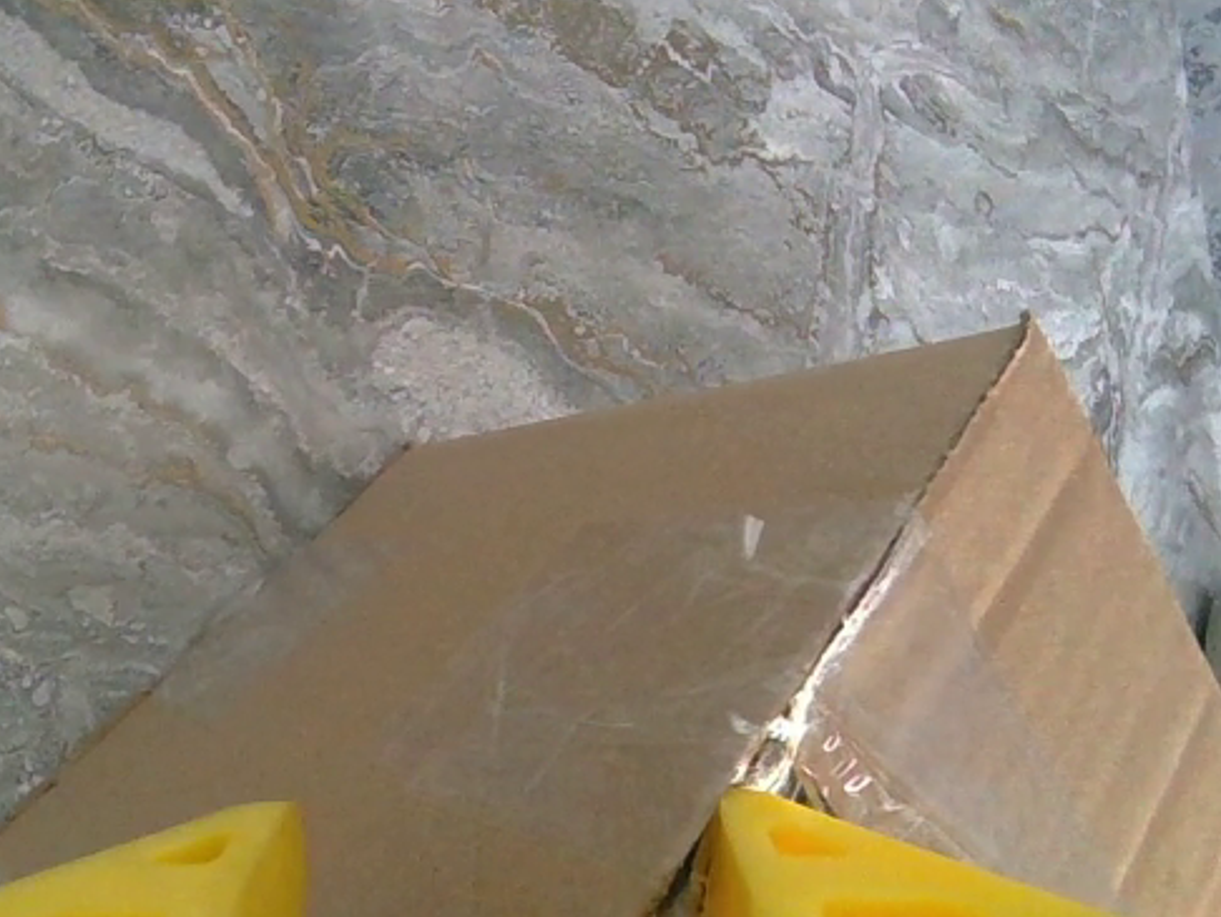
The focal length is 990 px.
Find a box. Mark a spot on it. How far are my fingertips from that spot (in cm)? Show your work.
Where the fingertips would meet: pixel (483, 852), depth ≈ 9.3 cm
Box: pixel (868, 581), depth ≈ 10.1 cm
Ahead = object depth - fingertip depth = 10.1 - 9.3 = 0.8 cm
Right of the fingertips ≈ 4.0 cm
Down from the fingertips ≈ -2.5 cm
Total distance = sqrt(ahead^2 + right^2 + down^2) = sqrt(0.8^2 + 4.0^2 + (-2.5)^2) = 4.8 cm
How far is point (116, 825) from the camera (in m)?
0.163
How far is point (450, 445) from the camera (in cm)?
23.3
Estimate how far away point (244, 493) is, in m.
0.233
